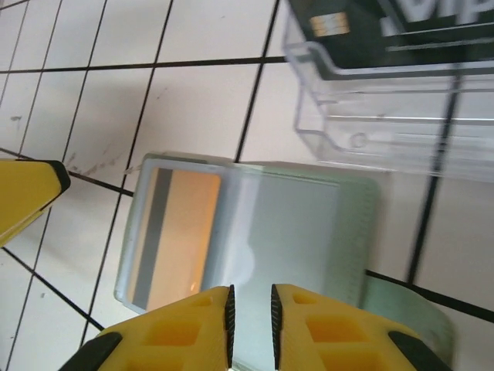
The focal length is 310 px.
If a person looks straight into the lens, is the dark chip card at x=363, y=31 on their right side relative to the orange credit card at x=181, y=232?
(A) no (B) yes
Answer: (A)
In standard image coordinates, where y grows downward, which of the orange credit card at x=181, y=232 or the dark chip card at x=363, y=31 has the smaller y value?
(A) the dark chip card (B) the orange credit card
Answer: (A)
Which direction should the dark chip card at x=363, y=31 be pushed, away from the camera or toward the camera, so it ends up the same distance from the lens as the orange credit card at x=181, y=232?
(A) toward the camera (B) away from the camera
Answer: (B)
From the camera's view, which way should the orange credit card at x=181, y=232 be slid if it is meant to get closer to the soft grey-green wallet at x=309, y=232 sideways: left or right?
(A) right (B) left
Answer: (A)
